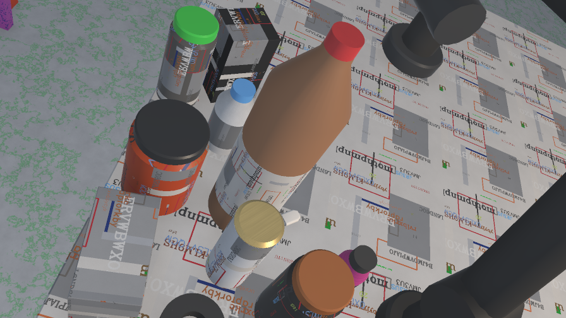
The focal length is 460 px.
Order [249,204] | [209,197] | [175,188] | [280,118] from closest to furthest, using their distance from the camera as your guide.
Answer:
[280,118] < [249,204] < [175,188] < [209,197]

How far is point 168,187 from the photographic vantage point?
1.655ft

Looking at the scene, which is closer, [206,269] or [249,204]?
[249,204]

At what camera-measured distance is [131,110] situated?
5.482 ft

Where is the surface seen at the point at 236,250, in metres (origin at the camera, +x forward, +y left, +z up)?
(0.465, 0.047, -0.093)

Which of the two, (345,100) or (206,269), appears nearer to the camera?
(345,100)

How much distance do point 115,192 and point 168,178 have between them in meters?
0.057

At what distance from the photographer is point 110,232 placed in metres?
0.462

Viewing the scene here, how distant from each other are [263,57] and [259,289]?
12.41 inches

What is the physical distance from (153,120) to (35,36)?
1497mm

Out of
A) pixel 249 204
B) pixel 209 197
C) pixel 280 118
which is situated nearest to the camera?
pixel 280 118

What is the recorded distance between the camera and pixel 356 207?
2.250ft

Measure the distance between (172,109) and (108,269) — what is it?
0.175 meters

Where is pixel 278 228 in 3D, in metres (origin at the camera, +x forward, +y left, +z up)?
(0.461, 0.005, -0.070)

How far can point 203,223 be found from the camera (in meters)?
0.583

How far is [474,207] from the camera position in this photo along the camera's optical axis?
778 mm

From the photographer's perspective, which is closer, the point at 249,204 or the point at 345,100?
the point at 345,100

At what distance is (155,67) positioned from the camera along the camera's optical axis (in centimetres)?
182.1

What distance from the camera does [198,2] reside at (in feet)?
6.962

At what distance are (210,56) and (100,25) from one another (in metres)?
1.448

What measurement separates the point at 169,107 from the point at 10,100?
129.3 centimetres

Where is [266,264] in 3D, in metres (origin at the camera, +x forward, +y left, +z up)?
(0.584, 0.020, -0.134)

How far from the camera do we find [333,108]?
1.333ft
